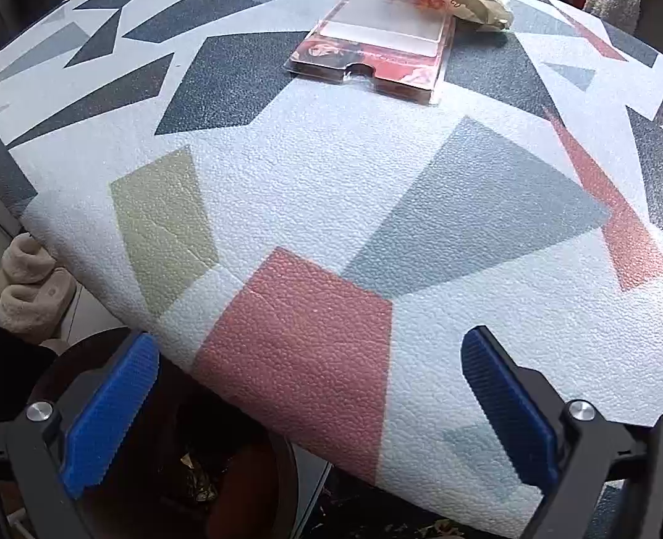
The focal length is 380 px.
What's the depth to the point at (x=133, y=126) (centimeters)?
20.5 cm
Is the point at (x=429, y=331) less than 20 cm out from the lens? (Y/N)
Y
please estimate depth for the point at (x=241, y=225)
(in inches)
6.7 in
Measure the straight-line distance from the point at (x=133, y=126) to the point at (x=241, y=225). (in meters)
0.114 m
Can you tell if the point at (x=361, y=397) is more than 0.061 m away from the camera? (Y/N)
Y
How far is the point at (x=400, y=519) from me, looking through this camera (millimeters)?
509 mm
